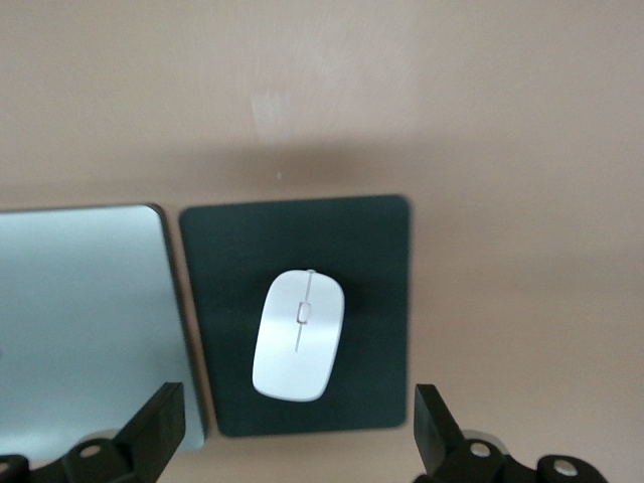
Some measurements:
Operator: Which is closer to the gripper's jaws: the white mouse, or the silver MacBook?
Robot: the white mouse
